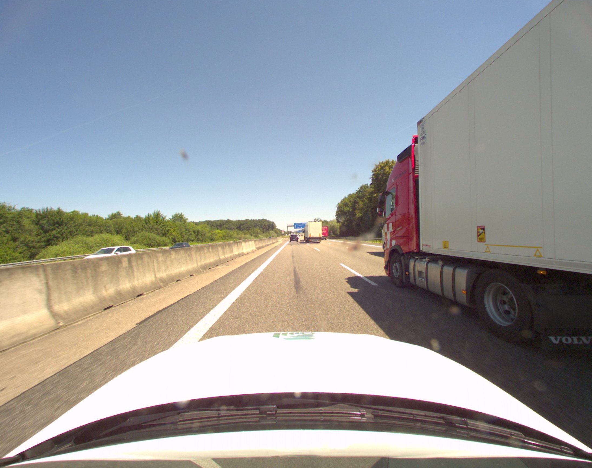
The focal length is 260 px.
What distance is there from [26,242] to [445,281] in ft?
188

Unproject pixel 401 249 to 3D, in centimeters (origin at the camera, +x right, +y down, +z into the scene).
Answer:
(286, 42, 720)

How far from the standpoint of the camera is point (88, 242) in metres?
36.7

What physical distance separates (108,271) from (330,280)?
6144 mm

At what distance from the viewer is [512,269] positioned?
426cm

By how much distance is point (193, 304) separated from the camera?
581 centimetres

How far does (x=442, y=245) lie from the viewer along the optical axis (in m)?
5.24

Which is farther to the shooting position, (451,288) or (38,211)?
(38,211)

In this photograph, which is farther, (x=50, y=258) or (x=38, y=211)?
(x=38, y=211)

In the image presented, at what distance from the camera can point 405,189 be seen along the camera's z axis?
7.03 meters

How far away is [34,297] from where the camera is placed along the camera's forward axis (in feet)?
14.1

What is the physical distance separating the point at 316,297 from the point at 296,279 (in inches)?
102

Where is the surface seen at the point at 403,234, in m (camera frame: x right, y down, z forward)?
(2.87, 0.01, 7.11)

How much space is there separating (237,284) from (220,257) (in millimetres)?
7399

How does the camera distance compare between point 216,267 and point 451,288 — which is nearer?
point 451,288

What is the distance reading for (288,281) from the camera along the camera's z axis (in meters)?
8.78

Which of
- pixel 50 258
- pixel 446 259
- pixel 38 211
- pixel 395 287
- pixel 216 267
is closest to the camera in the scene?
pixel 446 259

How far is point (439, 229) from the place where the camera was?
17.4ft

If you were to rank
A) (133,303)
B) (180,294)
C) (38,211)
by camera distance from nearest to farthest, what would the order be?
(133,303), (180,294), (38,211)

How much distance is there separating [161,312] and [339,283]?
5.04m

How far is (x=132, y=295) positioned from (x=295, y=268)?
6726 mm

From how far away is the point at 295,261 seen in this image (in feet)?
49.9

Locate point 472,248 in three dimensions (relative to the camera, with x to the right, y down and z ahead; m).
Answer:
(2.88, 0.23, 4.36)
